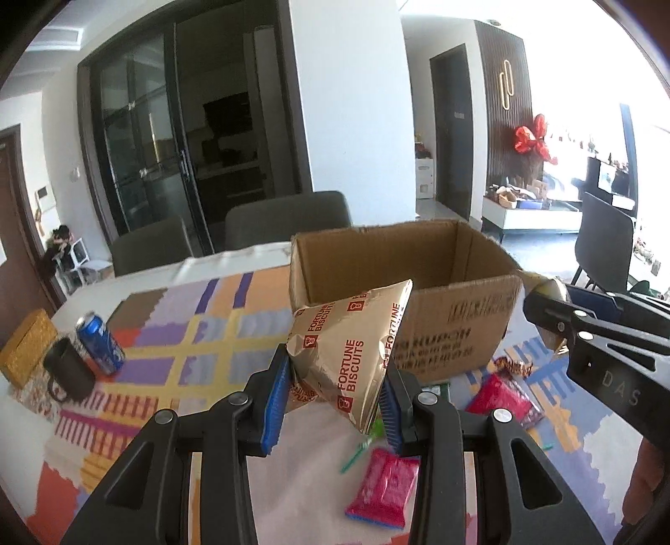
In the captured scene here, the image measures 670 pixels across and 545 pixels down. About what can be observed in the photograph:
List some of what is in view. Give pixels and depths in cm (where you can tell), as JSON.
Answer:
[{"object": "black mug", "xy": [69, 375]}, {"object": "blue can", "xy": [101, 344]}, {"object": "biscuit bag", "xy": [344, 356], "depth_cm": 9.7}, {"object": "patterned cloth", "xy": [176, 336], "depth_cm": 40.4}, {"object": "pink packet", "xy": [385, 489], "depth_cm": 17.4}, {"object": "yellow box", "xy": [27, 348]}]

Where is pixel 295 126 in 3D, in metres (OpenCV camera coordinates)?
(-0.187, -0.812, 1.134)

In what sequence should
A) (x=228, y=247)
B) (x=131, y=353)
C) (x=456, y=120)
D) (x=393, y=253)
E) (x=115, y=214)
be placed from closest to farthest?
(x=393, y=253), (x=131, y=353), (x=228, y=247), (x=115, y=214), (x=456, y=120)

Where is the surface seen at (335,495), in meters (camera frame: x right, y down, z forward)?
(0.003, 0.201, 0.185)

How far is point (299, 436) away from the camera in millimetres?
246

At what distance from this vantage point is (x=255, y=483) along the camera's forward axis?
0.198m

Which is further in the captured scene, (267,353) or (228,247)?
(228,247)

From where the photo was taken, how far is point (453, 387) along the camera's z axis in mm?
271

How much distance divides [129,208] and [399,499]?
205.5 cm

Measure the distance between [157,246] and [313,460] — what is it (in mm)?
858

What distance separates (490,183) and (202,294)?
8.639 feet

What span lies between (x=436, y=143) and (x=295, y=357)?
364.8 centimetres

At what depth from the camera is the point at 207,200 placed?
3.038m

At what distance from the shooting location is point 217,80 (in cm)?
227.0

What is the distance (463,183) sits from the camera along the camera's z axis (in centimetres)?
267.5

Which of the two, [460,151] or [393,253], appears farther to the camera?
[460,151]

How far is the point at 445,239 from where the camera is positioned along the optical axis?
329 millimetres

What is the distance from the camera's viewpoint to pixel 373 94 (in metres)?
1.067
